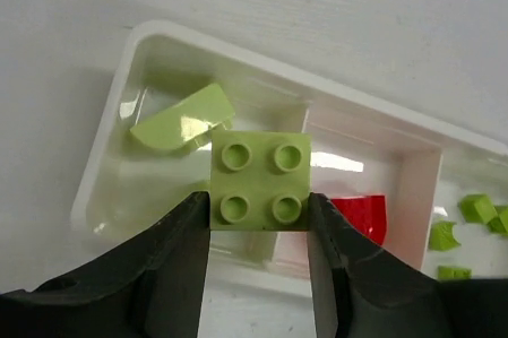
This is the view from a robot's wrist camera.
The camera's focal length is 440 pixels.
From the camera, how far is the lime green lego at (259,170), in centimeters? 14
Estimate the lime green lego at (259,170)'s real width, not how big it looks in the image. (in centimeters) 3
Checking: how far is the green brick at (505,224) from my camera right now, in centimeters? 30
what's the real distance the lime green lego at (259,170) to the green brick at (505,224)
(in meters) 0.22
